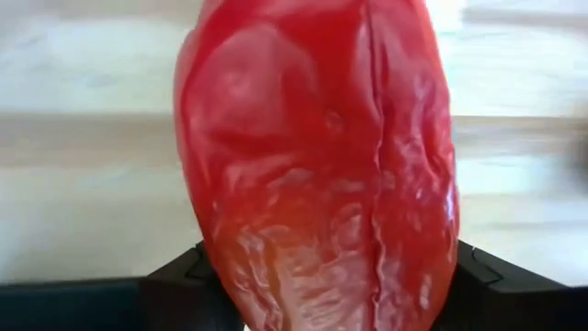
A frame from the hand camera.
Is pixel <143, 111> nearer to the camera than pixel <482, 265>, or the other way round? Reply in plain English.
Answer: Pixel <482, 265>, I think.
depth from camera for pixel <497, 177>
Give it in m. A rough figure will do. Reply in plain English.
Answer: I'd estimate 0.18 m.
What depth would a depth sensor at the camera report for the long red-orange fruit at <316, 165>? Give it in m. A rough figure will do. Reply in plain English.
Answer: I'd estimate 0.06 m.
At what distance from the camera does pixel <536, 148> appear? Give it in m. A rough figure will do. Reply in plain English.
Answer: Its depth is about 0.17 m.
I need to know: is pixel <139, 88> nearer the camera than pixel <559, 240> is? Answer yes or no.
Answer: Yes.
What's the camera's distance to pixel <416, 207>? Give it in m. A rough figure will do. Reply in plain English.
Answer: Looks like 0.06 m.
